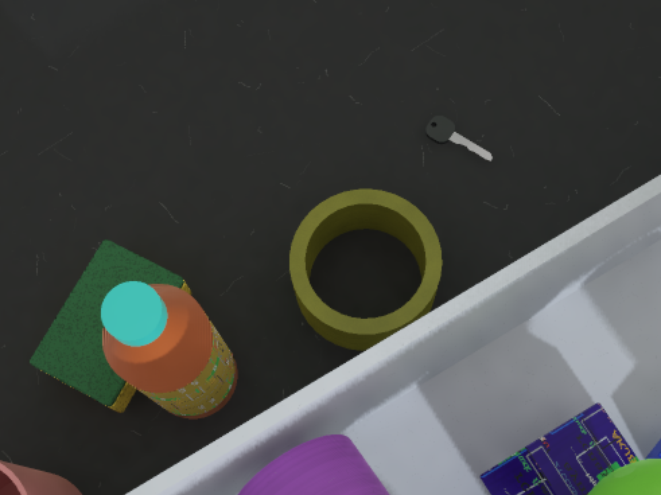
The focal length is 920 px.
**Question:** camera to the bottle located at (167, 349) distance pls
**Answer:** About 46.9 centimeters.

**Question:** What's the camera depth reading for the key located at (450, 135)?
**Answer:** About 65.4 centimeters.

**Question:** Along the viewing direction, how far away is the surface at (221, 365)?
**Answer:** About 54.4 centimeters.

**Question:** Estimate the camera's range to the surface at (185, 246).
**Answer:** About 63.9 centimeters.

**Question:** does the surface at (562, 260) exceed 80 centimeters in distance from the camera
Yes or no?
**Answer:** No.

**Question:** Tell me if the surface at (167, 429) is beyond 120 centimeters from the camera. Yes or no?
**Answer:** No.

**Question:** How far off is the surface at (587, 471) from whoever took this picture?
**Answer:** About 51.6 centimeters.

